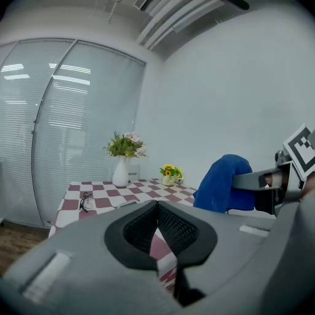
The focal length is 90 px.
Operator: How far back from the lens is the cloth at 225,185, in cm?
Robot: 14.2 centimetres
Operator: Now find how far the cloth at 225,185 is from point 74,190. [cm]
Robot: 60.8 centimetres
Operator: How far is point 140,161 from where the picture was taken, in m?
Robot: 1.138 metres
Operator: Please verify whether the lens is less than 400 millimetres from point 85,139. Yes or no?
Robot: No
